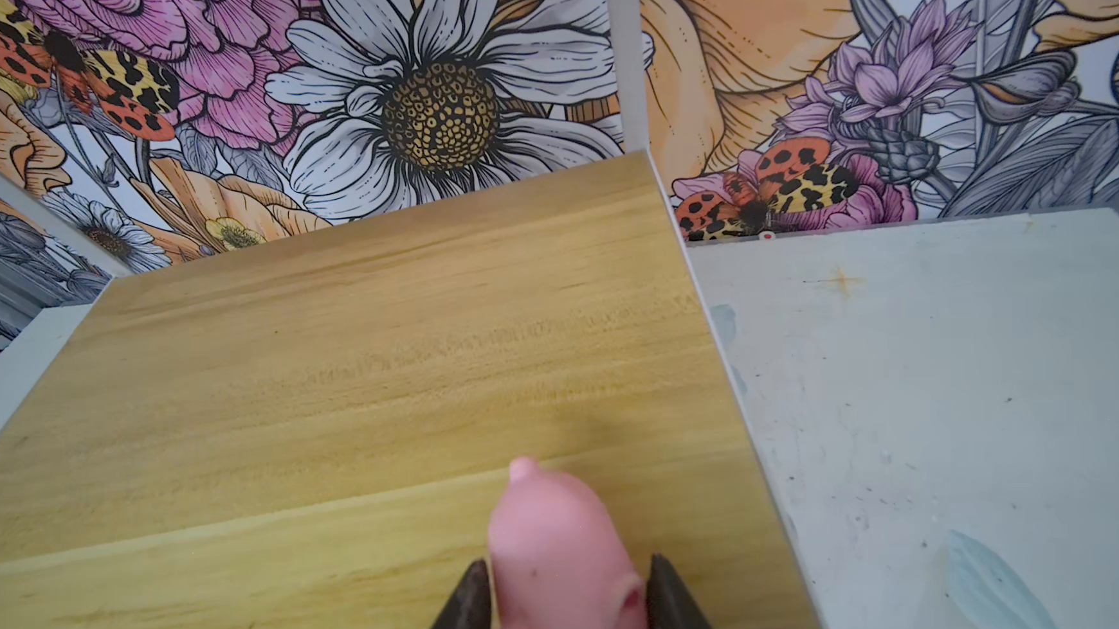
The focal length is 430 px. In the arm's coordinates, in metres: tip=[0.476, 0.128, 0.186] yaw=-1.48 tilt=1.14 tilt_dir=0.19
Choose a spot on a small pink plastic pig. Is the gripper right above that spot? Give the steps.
Small pink plastic pig: at (550, 514)
Spot straight below the gripper: (563, 581)
Gap right in the image ~ 0.001 m
Gap up in the image ~ 0.008 m
Image right, in the arm's axes = (cos(yaw), sin(yaw)) = (cos(-1.48), sin(-1.48)) = (0.091, -0.996)
Image up, in the arm's axes = (-sin(yaw), cos(yaw)) = (0.996, 0.091)
Move = gap right * image right + gap up * image up = 0.001 * (0.091, -0.996) + 0.008 * (0.996, 0.091) = (0.008, 0.000) m
Goal = tip + move = (0.476, 0.128) + (0.008, 0.000) = (0.484, 0.128) m
Distance to move = sqrt(0.008**2 + 0.000**2) = 0.008 m
Lined up (within 0.02 m)? 0.008 < 0.02, so yes
